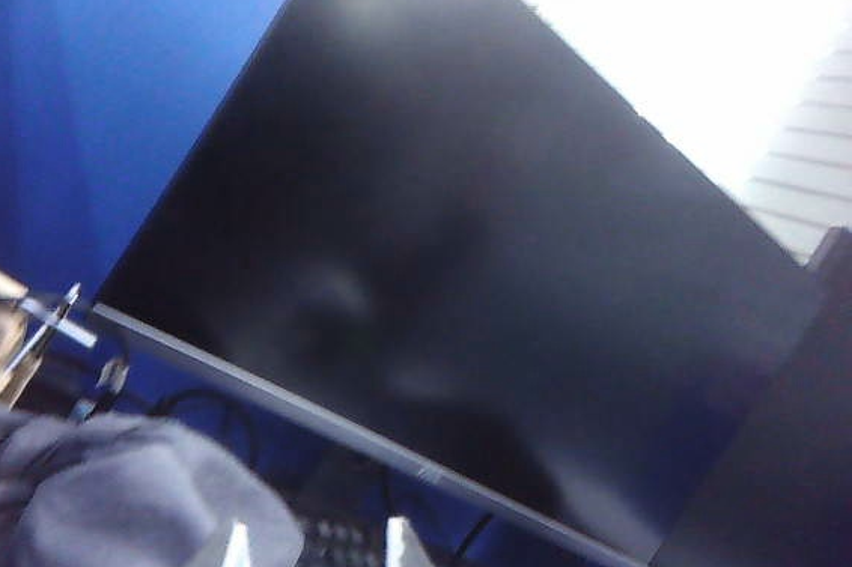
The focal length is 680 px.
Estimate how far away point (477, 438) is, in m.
0.595
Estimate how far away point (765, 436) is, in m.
0.699
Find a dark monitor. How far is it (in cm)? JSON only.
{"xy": [425, 242], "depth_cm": 52.8}
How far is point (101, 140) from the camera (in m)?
0.547
